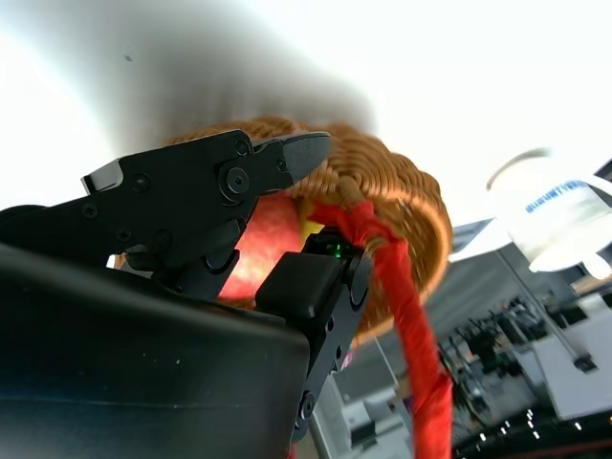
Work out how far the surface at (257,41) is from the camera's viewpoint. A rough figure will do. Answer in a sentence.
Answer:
Its depth is about 19 centimetres.
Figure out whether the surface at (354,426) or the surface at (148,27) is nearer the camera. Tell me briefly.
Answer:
Going with the surface at (148,27).
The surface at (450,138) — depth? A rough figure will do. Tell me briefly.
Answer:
Approximately 33 centimetres.
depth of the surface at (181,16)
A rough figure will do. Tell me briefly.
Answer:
17 centimetres, roughly.
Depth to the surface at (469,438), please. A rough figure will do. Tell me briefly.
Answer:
Around 452 centimetres.
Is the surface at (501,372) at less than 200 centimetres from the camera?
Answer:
No
